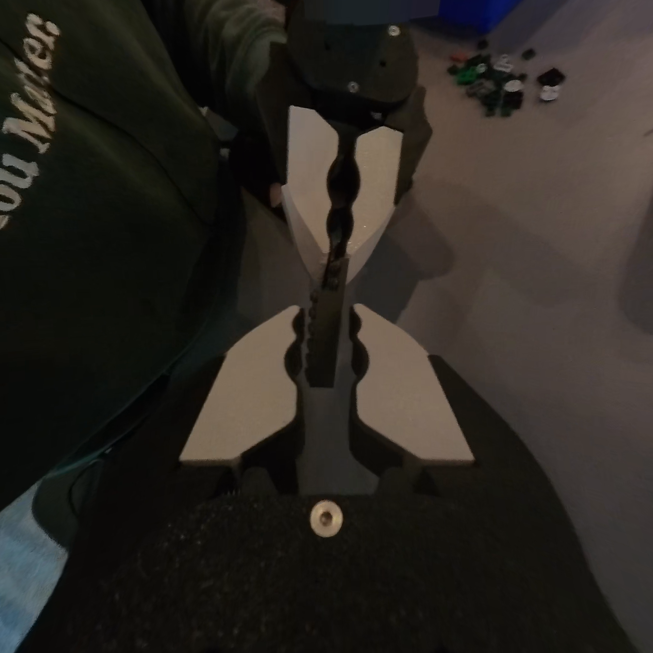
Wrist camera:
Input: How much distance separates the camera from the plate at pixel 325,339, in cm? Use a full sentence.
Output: The camera is separated from the plate at pixel 325,339 by 13.5 centimeters.
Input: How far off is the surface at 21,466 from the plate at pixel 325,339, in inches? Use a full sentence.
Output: The plate at pixel 325,339 and the surface at 21,466 sit about 7.6 inches from each other.
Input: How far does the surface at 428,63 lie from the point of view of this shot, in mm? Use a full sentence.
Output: The range from the camera to the surface at 428,63 is 295 millimeters.
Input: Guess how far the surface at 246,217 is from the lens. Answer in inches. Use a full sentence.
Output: The camera is separated from the surface at 246,217 by 12.0 inches.
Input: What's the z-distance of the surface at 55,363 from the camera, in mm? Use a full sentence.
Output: The distance between the lens and the surface at 55,363 is 157 millimeters.
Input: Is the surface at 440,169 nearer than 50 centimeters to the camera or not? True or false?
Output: True
